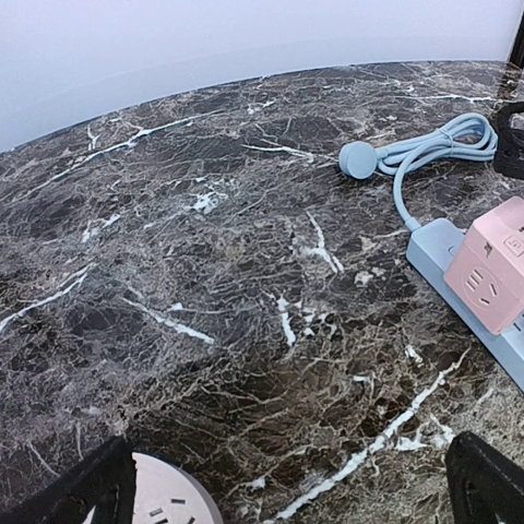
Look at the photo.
Q1. If the round whitish socket is the target, is a rightward correction in the camera view the wrong move?
(a) no
(b) yes
A1. b

Q2. Suppose the image is cut in two down the middle and only the left piece is saved. Is the pink cube plug in the saved piece?
(a) no
(b) yes
A2. a

Q3. Which way would a fan aimed from the pink cube plug at the round whitish socket push the air, right or left as seen by the camera?
(a) right
(b) left
A3. b

Q4. Which side of the pale blue power strip is its far side from the gripper, right or left, as the camera sees it?
(a) right
(b) left
A4. a

Q5. First claim: the pale blue power strip is closer to the camera than the round whitish socket. Second claim: the round whitish socket is closer to the camera than the pale blue power strip. Which should be accepted, the first claim or the second claim?
(a) the second claim
(b) the first claim
A5. a

Q6. If I add a logo on one half, which half makes it overlap the pale blue power strip, right or left?
(a) left
(b) right
A6. b

